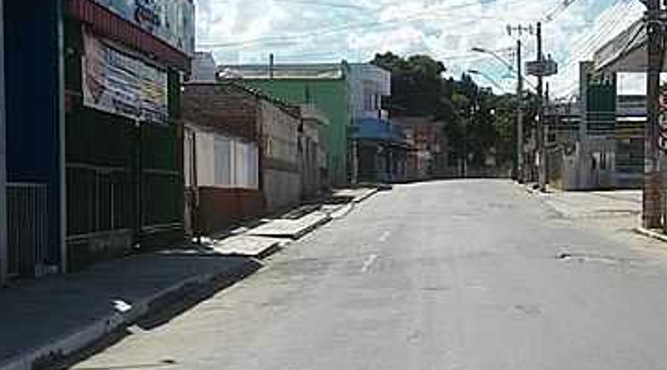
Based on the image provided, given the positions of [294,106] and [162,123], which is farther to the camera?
[294,106]

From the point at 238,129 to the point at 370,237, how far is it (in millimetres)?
12230

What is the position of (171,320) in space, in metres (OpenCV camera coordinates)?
(-1.82, 1.54, 15.51)

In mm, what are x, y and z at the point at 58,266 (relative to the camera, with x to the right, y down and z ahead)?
(-3939, 1187, 19961)

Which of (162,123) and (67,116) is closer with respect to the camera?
(67,116)

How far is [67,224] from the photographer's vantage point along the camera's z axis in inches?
813

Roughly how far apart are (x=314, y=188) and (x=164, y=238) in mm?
35801

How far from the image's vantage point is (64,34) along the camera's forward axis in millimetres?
20388

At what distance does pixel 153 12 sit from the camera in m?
25.3

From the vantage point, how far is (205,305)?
1705 cm

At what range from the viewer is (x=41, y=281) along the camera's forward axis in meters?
18.7

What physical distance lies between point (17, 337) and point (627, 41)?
4133 centimetres

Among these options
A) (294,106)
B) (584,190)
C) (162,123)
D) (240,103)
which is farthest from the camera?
(584,190)

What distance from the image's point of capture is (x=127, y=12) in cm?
2346

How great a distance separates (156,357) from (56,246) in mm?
8004

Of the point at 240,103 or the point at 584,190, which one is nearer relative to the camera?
the point at 240,103

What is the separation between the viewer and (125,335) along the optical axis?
14225mm

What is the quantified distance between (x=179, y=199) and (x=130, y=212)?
3622mm

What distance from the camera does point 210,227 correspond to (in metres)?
32.7

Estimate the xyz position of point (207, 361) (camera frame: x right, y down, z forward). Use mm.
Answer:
(-1095, 1542, 11909)

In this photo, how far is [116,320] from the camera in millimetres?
14743

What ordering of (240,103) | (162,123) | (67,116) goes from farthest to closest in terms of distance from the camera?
(240,103), (162,123), (67,116)

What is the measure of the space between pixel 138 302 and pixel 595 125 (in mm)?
52986
